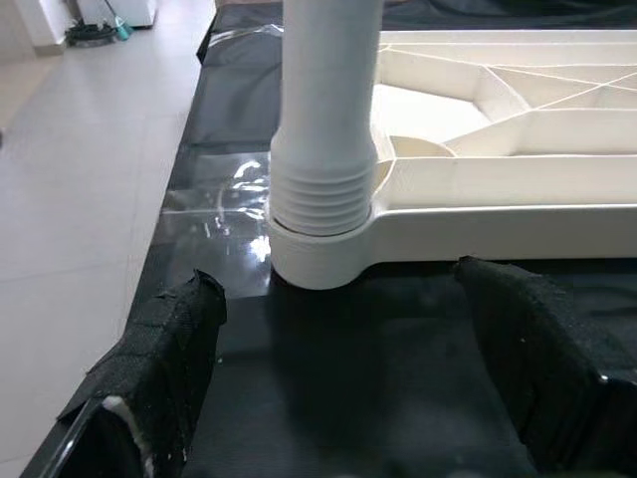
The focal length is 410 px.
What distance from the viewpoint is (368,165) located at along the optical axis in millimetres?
158

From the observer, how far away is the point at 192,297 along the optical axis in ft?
0.27

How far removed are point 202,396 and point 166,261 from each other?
0.492 ft

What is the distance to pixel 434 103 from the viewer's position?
0.34 meters

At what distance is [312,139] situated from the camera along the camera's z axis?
0.15m

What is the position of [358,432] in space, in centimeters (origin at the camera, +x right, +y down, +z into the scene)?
(1.4, 7.2, 14.8)

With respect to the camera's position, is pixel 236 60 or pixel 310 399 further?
pixel 236 60

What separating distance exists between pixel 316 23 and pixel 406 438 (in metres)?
0.14

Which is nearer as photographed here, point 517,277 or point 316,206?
point 517,277

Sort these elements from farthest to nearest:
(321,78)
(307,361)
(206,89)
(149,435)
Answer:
(206,89)
(307,361)
(321,78)
(149,435)

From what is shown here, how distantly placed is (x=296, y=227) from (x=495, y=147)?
0.15 metres

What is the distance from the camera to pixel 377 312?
0.19 meters

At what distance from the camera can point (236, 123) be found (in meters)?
0.33

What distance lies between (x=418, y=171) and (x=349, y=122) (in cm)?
6.3

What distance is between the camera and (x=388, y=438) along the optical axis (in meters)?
0.15

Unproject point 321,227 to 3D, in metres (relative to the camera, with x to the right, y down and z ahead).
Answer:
(0.000, -0.005, 0.166)

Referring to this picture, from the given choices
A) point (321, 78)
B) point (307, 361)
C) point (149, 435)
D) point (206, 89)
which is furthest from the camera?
point (206, 89)

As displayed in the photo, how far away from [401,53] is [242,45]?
0.21 meters

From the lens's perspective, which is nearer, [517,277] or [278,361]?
[517,277]

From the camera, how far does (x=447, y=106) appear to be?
33.2 cm

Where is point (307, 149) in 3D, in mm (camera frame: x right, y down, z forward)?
(-5, -33, 149)

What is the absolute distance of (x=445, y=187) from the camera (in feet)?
0.66
